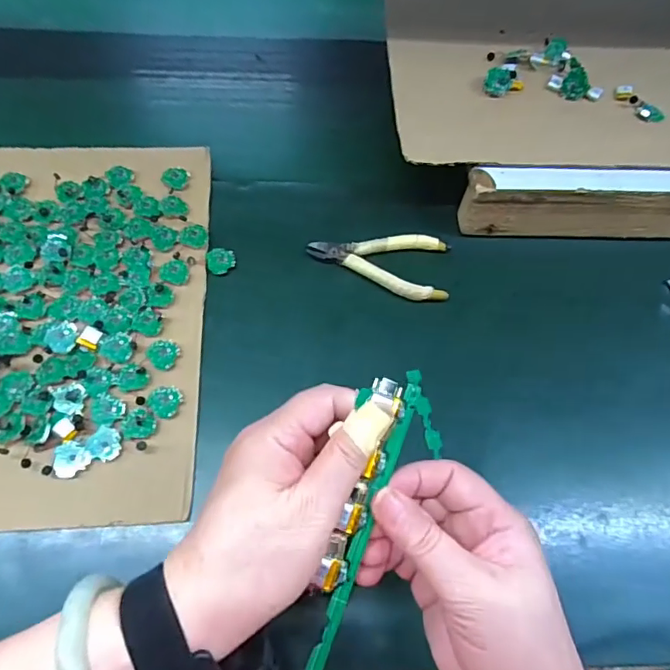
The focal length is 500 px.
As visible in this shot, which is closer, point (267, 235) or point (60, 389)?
point (60, 389)

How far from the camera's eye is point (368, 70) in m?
0.566

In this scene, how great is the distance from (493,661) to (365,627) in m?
0.147

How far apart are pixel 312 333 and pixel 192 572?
0.799 ft

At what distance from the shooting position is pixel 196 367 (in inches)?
15.90

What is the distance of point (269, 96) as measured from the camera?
569 millimetres

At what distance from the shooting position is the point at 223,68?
58.9cm

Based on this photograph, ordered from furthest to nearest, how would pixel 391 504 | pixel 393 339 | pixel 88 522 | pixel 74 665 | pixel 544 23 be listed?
1. pixel 544 23
2. pixel 393 339
3. pixel 88 522
4. pixel 391 504
5. pixel 74 665

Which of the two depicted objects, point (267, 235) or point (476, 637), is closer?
point (476, 637)

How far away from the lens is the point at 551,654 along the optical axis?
21.6 cm

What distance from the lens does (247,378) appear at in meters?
0.409

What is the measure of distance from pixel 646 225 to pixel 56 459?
535 mm

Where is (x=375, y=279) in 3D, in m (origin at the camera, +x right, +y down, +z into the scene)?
(0.036, -0.049, 0.441)

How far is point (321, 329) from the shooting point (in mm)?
431

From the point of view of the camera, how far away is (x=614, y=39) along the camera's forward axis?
504 millimetres

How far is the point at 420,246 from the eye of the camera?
456 millimetres

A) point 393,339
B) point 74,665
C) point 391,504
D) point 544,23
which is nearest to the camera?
point 74,665

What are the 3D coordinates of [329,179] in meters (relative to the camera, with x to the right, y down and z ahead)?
(-0.006, -0.156, 0.501)

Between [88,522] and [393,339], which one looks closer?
[88,522]

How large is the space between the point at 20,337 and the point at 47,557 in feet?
0.551

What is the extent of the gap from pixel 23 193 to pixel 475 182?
40.4 cm

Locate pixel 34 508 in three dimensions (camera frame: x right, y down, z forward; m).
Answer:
(-0.211, 0.122, 0.353)

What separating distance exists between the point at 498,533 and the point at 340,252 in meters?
0.277
